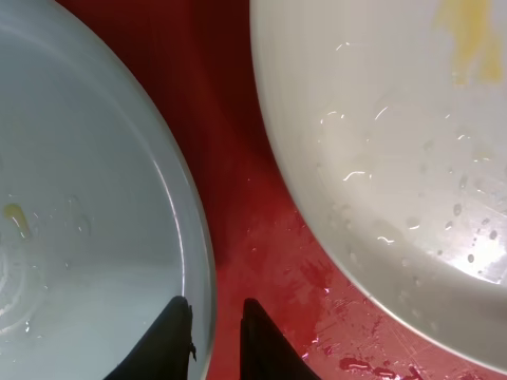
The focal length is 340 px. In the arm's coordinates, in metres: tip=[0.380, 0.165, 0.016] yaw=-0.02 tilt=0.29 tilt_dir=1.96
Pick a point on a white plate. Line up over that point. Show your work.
White plate: pixel (407, 94)
Spot straight below the gripper: (216, 296)
Gap right in the picture: about 0.052 m
Gap up in the picture: about 0.061 m
Picture right, in the arm's axes = (cos(yaw), sin(yaw)) = (cos(-0.02), sin(-0.02)) = (1.000, -0.020)
Picture up, in the arm's axes = (-sin(yaw), cos(yaw)) = (0.020, 1.000)
Move = gap right * picture right + gap up * picture up = 0.052 * (1.000, -0.020) + 0.061 * (0.020, 1.000) = (0.053, 0.060) m
Goal = tip + move = (0.380, 0.165) + (0.053, 0.060) = (0.433, 0.225) m
Length of the move = sqrt(0.053^2 + 0.060^2) = 0.080 m
Already lined up (within 0.02 m)? 0.080 >= 0.02, so no
